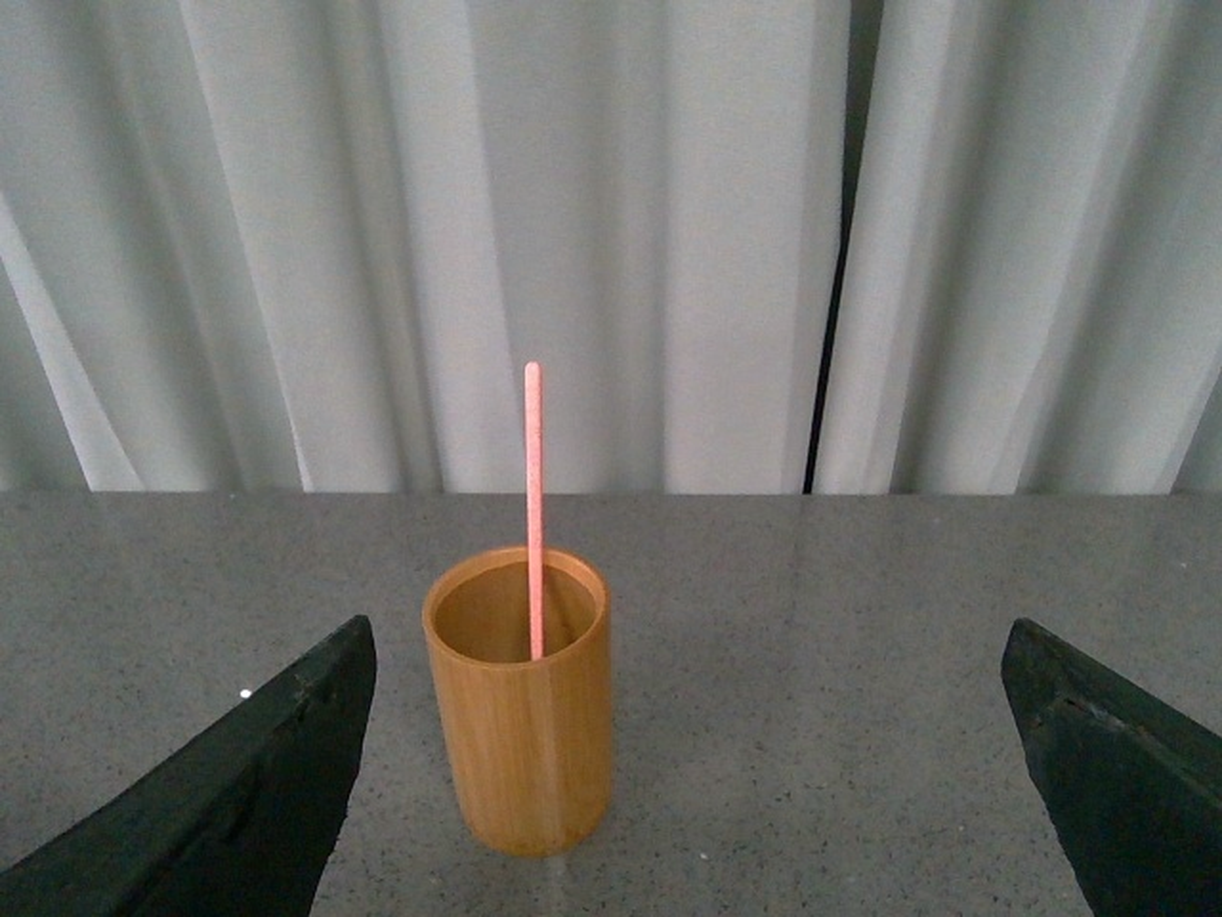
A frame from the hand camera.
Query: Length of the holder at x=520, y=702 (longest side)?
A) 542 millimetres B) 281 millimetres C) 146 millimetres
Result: C
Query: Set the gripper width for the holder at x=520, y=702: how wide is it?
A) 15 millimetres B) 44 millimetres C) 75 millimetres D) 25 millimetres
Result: C
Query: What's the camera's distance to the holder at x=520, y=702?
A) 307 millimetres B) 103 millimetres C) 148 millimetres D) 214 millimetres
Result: A
